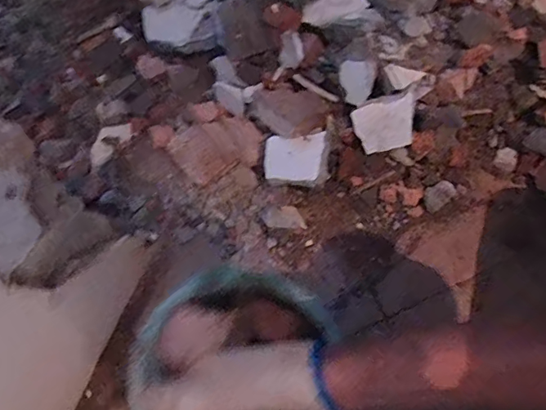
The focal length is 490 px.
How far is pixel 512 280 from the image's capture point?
802 millimetres

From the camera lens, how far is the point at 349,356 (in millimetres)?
352

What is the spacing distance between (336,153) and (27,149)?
18.65 inches

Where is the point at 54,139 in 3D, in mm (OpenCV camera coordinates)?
(-380, -115, 855)

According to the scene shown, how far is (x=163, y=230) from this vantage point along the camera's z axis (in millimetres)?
788

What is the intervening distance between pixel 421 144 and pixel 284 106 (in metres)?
0.225

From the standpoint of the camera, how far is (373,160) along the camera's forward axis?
0.794m

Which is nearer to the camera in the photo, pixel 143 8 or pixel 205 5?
pixel 205 5

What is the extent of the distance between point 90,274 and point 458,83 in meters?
0.654

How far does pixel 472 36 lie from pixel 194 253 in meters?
0.548

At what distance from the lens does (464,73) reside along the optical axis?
0.739m

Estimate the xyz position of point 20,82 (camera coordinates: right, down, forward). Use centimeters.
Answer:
(-46.4, -22.7, 90.2)

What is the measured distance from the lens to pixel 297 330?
537mm

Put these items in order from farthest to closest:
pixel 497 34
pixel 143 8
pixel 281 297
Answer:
1. pixel 143 8
2. pixel 497 34
3. pixel 281 297

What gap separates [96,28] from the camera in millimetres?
944

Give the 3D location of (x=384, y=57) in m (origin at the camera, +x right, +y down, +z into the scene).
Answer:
(0.175, -0.231, 0.748)

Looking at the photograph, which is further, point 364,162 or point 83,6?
point 83,6

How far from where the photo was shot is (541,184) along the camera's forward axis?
801 mm

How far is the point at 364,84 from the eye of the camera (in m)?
0.695

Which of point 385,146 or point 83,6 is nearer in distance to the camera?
point 385,146

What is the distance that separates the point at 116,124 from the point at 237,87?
0.224 meters

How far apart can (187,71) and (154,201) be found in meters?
0.241

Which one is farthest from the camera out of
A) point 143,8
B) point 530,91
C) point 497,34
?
point 143,8
